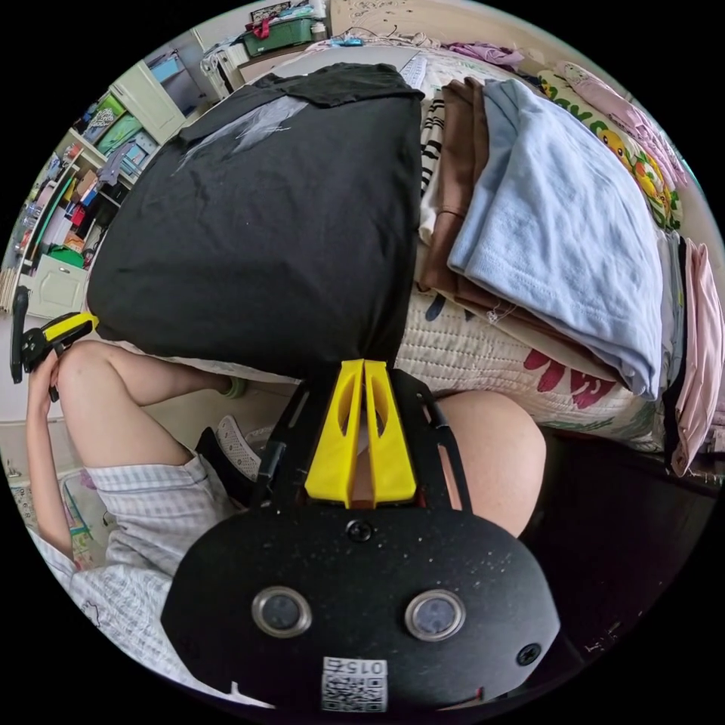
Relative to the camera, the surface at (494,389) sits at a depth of 18.1 centimetres.
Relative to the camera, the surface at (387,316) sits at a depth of 15.4 centimetres.
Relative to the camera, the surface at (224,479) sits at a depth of 36.1 centimetres.
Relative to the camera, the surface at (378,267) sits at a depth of 14.2 centimetres.
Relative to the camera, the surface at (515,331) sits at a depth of 13.3 centimetres.
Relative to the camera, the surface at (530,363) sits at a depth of 14.9 centimetres.
